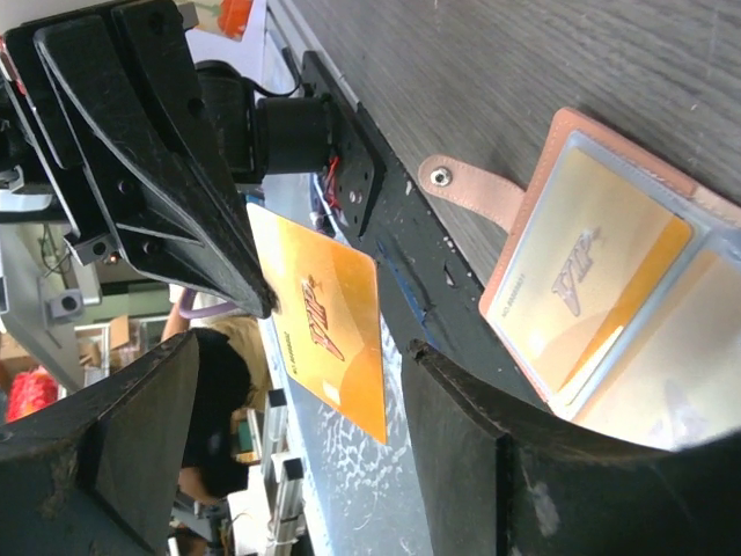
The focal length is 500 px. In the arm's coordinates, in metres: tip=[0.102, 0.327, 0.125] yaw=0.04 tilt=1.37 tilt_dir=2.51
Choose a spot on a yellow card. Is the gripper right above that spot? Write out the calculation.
Yellow card: at (318, 272)
Going straight down, the gripper lands at: (367, 338)
Error right in the picture: about -0.012 m
Error up in the picture: about 0.019 m
Picture right, in the arm's axes = (cos(yaw), sin(yaw)) = (cos(0.04), sin(0.04)) = (0.999, 0.040)
Picture up, in the arm's axes = (-sin(yaw), cos(yaw)) = (-0.040, 0.999)
Move = error right * picture right + error up * picture up = -0.012 * (0.999, 0.040) + 0.019 * (-0.040, 0.999) = (-0.013, 0.019) m
Goal = tip + move = (0.102, 0.327) + (-0.013, 0.019) = (0.089, 0.346) m
Distance to move = sqrt((-0.013)^2 + 0.019^2) = 0.023 m
Lined up (within 0.02 m)? 0.023 >= 0.02, so no
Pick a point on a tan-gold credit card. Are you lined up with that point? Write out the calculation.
Tan-gold credit card: at (604, 240)
Going straight down, the gripper lands at: (367, 338)
Error right in the picture: about 0.002 m
Error up in the picture: about 0.028 m
Picture right, in the arm's axes = (cos(yaw), sin(yaw)) = (cos(0.04), sin(0.04)) = (0.999, 0.040)
Picture up, in the arm's axes = (-sin(yaw), cos(yaw)) = (-0.040, 0.999)
Move = error right * picture right + error up * picture up = 0.002 * (0.999, 0.040) + 0.028 * (-0.040, 0.999) = (0.001, 0.028) m
Goal = tip + move = (0.102, 0.327) + (0.001, 0.028) = (0.103, 0.355) m
Distance to move = sqrt(0.001^2 + 0.028^2) = 0.028 m
Lined up (within 0.02 m)? 0.028 >= 0.02, so no
